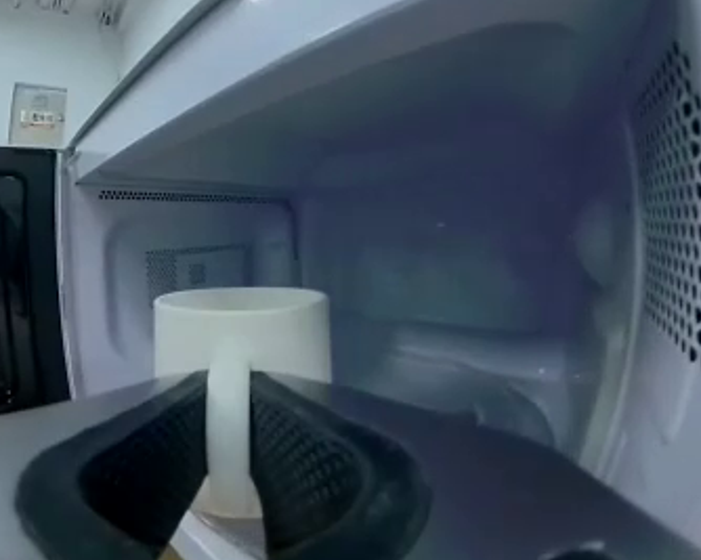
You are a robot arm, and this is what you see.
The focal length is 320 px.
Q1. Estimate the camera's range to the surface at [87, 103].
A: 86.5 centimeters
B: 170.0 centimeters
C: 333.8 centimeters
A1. B

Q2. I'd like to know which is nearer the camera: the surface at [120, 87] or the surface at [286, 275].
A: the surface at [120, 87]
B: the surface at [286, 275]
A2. A

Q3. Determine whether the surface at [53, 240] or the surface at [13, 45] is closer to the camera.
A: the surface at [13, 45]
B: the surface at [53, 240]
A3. B

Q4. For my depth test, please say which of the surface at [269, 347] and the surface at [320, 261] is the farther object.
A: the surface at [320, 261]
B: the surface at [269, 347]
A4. A

